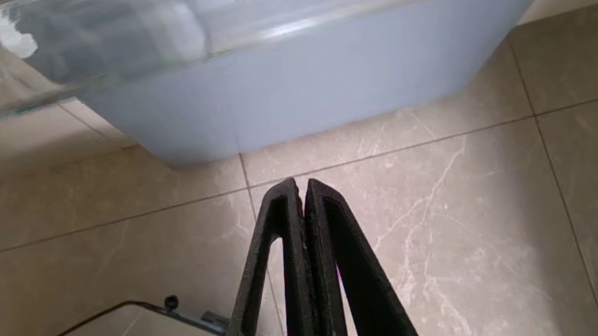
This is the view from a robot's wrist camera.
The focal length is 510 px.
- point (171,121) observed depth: 77.7 centimeters
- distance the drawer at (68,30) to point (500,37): 64.6 centimeters
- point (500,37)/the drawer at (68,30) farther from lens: Point (500,37)
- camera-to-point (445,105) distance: 110.7 centimeters
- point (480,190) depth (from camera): 107.2 centimeters
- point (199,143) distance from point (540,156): 69.0 centimeters
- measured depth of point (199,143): 91.2 centimeters
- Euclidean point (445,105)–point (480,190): 19.1 centimeters
